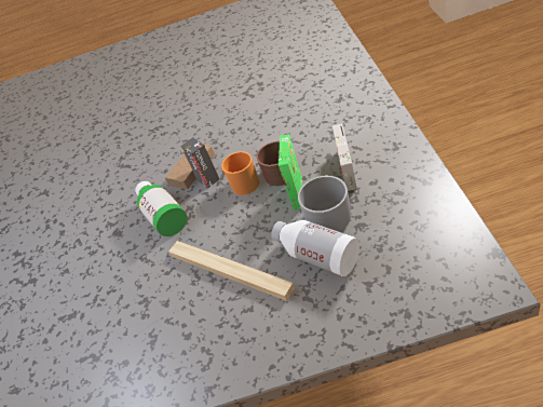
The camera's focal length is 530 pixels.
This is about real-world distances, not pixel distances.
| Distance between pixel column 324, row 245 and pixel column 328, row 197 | 13.7 cm |
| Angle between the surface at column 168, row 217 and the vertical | 1° |
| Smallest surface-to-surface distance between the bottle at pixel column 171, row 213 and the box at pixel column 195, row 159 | 6.0 cm |
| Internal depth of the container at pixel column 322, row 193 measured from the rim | 5.2 cm |
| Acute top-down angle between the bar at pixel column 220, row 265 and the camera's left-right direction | 31° |
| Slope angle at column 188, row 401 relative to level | 0° |
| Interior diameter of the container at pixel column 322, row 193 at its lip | 6.9 cm |
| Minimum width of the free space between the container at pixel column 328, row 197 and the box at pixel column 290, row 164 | 1.1 cm |
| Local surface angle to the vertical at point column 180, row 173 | 89° |
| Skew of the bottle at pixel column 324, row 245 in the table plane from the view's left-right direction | 34° |
